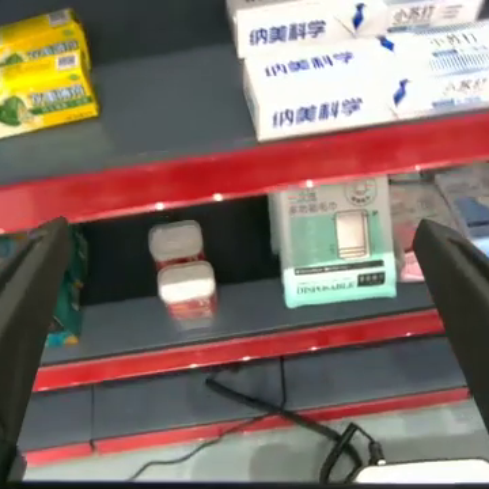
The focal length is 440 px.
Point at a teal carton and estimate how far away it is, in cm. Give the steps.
Position in the image: (334, 232)
Edges: (280, 248), (391, 236)
Apparent size = sqrt((391 - 280)^2 + (248 - 236)^2) = 112 px
Real size: about 17.2 cm
Depth = focal length * real size / apparent size = 440 * 17.2 / 112 = 67.6 cm
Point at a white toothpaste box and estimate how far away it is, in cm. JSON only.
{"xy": [476, 63], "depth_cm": 31.6}
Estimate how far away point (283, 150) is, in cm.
35.1
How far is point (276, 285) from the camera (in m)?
0.722
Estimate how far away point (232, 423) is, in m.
0.954
